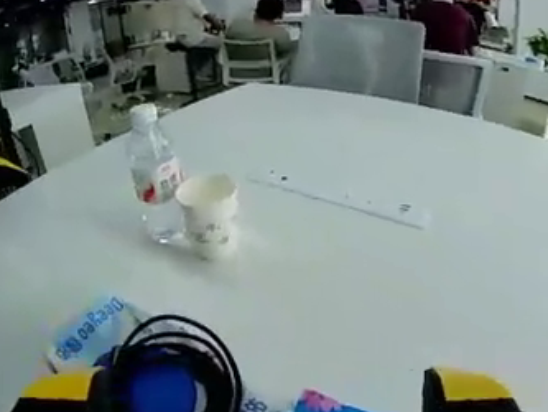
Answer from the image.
The true width of the bottle seen at 153,162 is 0.057 m.
The maximum extent of the cup seen at 208,200 is roughly 0.100 m.
The cup seen at 208,200 is approximately 0.058 m in width.
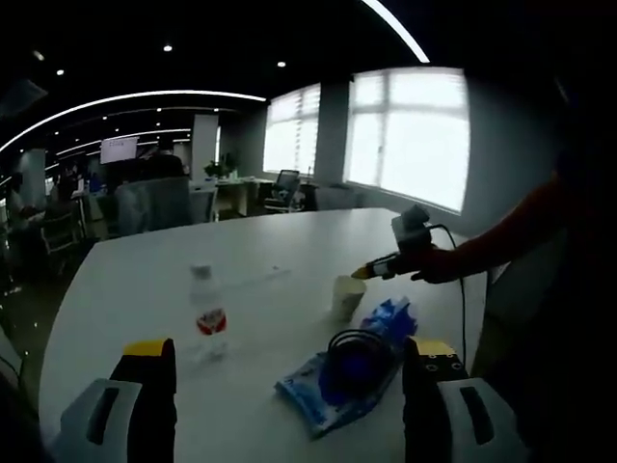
The true width of the paper cup seen at 348,291 is 0.060 m.
